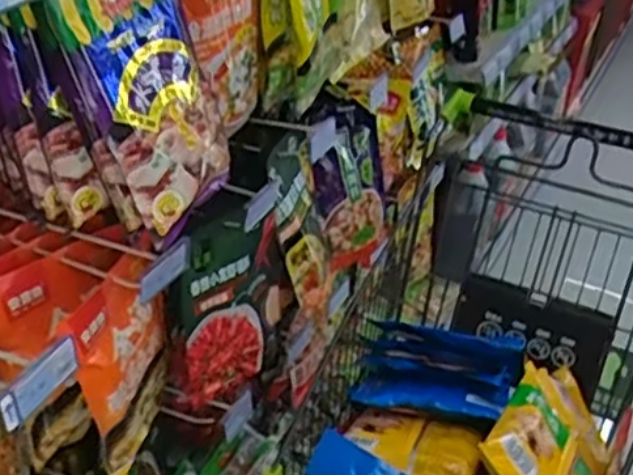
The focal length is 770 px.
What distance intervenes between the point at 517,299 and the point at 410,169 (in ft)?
1.740

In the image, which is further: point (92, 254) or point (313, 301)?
point (313, 301)

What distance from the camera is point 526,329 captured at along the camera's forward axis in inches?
47.29

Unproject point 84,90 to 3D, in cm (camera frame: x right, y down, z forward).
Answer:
(-20.7, -13.0, 69.1)

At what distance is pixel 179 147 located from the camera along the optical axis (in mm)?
766

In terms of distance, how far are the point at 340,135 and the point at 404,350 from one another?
437 millimetres

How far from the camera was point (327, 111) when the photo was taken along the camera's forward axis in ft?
4.053

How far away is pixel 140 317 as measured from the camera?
0.965 m

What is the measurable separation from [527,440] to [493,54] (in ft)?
3.914

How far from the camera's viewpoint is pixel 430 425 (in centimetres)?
91.5

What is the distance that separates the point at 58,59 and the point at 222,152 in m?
0.209

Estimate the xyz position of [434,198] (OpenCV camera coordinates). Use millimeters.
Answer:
(275, -91, 1793)

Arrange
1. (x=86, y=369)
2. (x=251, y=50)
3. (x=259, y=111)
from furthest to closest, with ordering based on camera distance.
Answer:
(x=259, y=111), (x=251, y=50), (x=86, y=369)

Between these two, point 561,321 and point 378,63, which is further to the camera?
point 378,63

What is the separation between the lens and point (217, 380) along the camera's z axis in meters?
1.106

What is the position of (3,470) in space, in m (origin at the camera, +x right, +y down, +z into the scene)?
(-0.351, 0.261, 0.880)

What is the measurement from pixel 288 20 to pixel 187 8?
0.770ft

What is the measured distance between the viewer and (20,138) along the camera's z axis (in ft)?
2.413

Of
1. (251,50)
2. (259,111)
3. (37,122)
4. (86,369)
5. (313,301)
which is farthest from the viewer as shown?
(313,301)

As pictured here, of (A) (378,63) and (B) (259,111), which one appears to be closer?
(B) (259,111)

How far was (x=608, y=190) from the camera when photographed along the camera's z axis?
44.46 inches

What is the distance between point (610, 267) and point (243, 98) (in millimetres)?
608

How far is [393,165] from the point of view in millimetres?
1593
